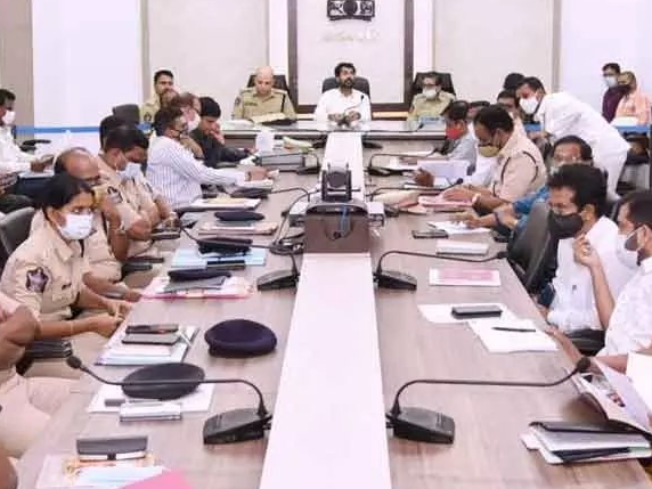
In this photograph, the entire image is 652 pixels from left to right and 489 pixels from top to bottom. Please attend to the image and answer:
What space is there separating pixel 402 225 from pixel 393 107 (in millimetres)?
8366

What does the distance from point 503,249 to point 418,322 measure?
1.66 meters

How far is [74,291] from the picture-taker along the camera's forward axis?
459 centimetres

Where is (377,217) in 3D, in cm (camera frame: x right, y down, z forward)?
(23, -12, 546)

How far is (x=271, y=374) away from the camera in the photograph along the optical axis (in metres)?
3.17

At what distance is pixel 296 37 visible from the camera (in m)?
14.1

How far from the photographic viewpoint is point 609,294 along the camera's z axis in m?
4.11

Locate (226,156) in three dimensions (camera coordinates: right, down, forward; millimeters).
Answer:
(-726, -639, 8904)

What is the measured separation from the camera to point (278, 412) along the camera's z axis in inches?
94.3

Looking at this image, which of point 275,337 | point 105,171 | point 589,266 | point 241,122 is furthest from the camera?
point 241,122

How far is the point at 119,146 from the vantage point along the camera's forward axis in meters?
6.20

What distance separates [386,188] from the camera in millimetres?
7183

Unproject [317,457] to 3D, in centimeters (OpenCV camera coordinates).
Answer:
(-1, 38, 215)

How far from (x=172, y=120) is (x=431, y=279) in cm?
335

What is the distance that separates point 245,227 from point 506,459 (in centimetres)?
329

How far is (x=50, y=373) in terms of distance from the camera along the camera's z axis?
421cm

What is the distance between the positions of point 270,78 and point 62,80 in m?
2.49

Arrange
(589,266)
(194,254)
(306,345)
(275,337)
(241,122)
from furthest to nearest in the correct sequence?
1. (241,122)
2. (194,254)
3. (589,266)
4. (275,337)
5. (306,345)

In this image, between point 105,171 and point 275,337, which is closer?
point 275,337

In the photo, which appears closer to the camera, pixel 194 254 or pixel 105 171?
pixel 194 254

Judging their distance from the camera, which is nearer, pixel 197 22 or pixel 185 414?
pixel 185 414

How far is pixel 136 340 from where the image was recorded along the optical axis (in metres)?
3.43

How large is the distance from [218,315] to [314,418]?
61.7 inches
